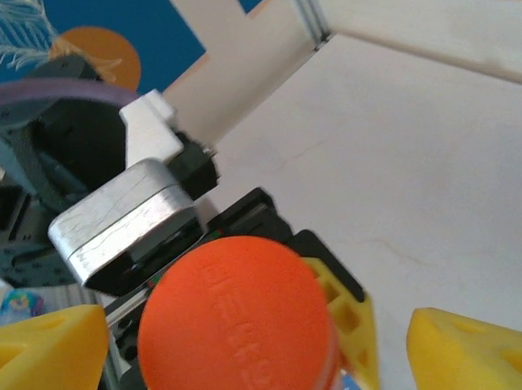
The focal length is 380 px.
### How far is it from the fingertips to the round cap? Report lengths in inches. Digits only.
0.3

